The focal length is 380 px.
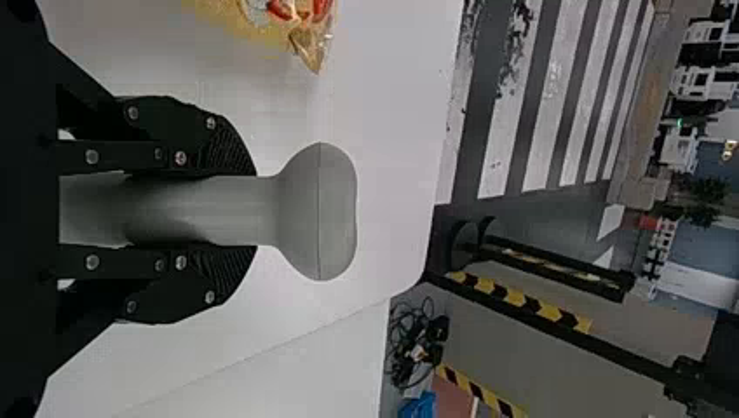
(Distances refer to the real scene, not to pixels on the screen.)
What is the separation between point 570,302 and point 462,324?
63.9cm

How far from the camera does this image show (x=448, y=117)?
192.5 centimetres

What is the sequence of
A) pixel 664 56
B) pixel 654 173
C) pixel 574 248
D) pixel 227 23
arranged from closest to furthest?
pixel 227 23 < pixel 574 248 < pixel 664 56 < pixel 654 173

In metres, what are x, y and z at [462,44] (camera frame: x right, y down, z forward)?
(0.430, -0.805, 1.859)

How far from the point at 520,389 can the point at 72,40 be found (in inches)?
94.73

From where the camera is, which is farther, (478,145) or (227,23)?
(478,145)

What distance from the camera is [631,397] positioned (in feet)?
5.802

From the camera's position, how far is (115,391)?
29.5 cm

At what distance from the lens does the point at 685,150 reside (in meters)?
7.258

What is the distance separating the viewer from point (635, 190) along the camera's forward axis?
5597mm

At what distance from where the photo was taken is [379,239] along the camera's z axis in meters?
0.499

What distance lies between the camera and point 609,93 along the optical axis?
4220 mm

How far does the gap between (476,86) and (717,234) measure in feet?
41.134

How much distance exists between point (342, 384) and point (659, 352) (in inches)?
73.74

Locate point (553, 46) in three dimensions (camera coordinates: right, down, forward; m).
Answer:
(1.284, -1.166, 2.713)

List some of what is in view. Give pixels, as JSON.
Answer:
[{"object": "handheld scanner", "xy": [321, 211]}]

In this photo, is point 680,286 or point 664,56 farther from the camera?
point 680,286

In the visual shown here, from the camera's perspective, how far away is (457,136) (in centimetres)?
202.9
